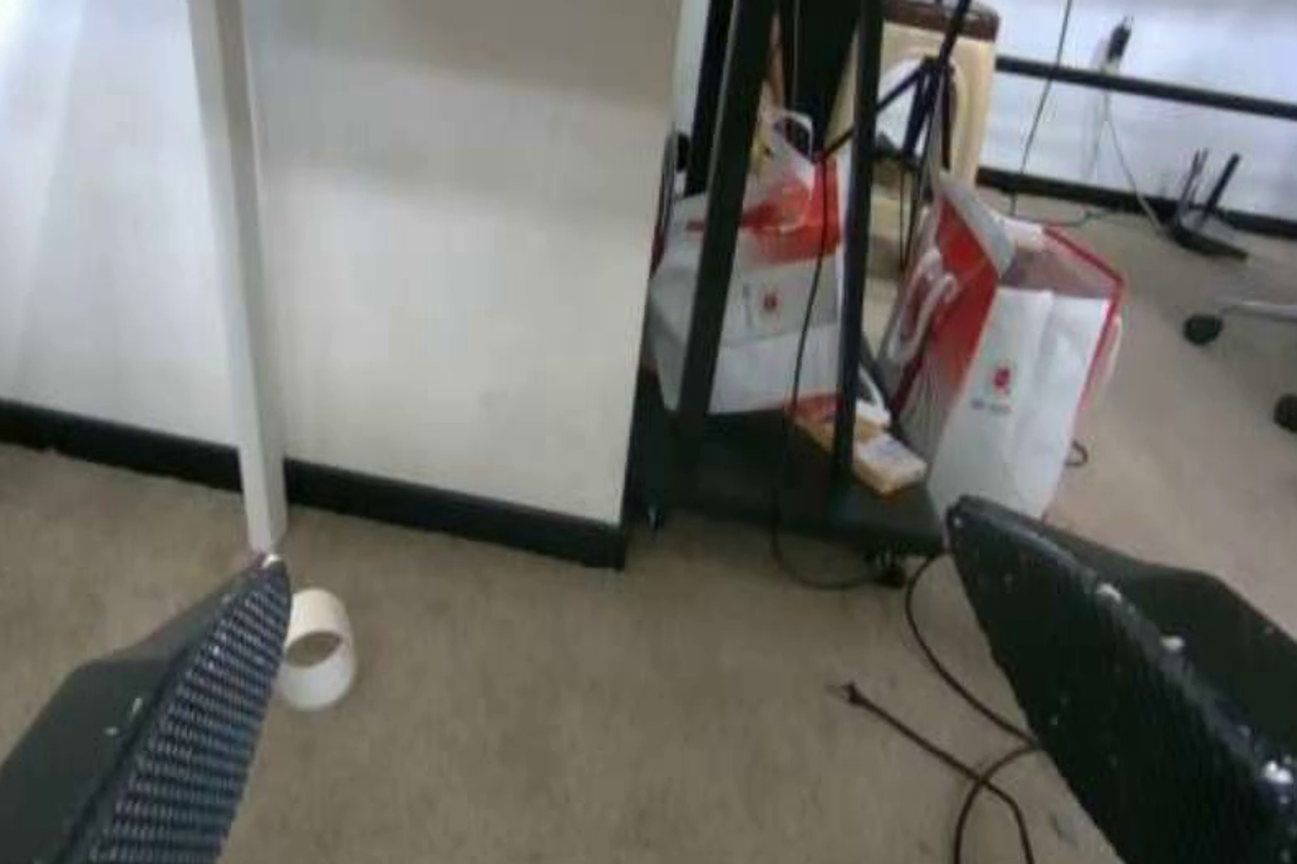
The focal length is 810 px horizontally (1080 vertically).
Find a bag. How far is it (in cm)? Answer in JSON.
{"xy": [1002, 333], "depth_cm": 101.6}
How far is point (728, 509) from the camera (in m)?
0.979
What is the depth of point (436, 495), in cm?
95.6
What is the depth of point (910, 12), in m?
1.681
